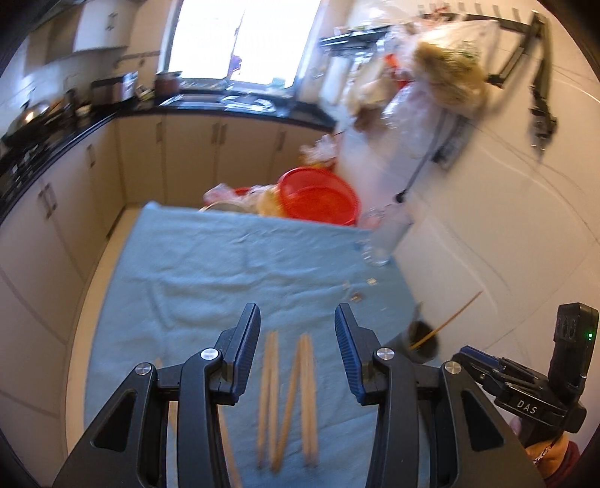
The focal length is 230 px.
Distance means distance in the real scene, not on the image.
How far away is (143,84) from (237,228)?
175.4cm

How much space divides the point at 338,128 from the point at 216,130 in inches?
29.57

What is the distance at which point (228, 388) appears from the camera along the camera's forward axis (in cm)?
6.7

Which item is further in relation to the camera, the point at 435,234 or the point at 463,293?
the point at 435,234

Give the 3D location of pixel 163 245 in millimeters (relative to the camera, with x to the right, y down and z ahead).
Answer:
(-295, -11, 444)

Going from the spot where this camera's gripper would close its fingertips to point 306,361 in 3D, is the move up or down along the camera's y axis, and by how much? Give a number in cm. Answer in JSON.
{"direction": "down", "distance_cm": 15.5}

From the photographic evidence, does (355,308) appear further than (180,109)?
No

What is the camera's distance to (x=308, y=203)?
1.011m

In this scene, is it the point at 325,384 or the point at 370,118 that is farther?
the point at 370,118

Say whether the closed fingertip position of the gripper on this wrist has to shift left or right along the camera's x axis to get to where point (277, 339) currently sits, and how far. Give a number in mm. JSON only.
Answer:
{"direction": "left", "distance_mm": 35}

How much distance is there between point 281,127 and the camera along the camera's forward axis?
1278 millimetres

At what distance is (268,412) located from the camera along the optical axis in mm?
283

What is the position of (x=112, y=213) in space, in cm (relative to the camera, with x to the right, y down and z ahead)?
(-127.7, -25.3, 119.7)

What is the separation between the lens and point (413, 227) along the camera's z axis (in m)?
0.706

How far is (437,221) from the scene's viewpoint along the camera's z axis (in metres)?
0.610

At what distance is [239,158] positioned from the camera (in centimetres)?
138.0

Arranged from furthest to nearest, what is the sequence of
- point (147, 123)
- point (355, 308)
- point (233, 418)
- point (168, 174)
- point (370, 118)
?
point (168, 174) > point (147, 123) > point (370, 118) > point (355, 308) > point (233, 418)

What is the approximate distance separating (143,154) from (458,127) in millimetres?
1669

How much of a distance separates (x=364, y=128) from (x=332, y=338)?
96.7cm

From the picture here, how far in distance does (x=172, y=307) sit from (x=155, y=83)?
1713 mm

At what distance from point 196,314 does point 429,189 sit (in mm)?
725

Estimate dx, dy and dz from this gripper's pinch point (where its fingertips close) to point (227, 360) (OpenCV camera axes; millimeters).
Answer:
(-27, 7, -53)

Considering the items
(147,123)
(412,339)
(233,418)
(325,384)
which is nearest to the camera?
(233,418)

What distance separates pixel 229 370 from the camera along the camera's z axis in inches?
2.90

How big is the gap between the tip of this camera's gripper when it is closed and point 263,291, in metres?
0.324

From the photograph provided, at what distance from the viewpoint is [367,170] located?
98.6 centimetres

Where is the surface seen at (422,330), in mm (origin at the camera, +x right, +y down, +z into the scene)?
(231, 148, 364)
